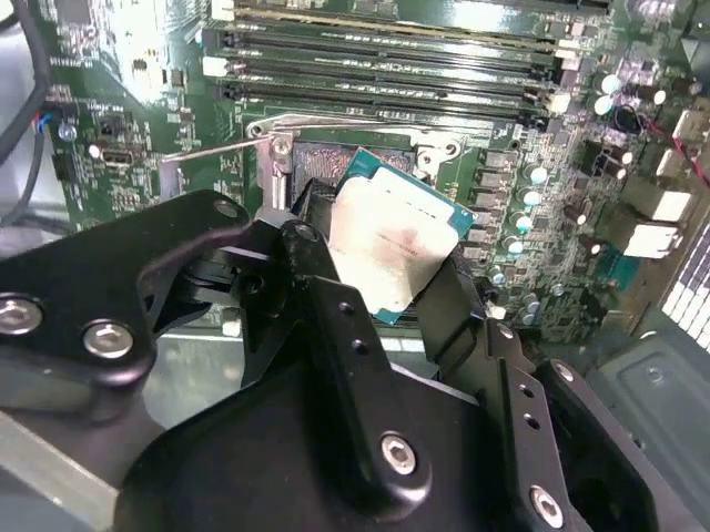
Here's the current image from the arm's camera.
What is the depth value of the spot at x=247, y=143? 21.0 centimeters
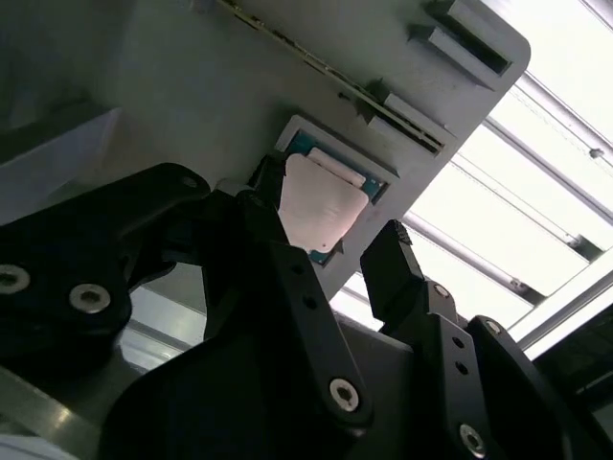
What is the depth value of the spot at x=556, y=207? 20.0 centimeters
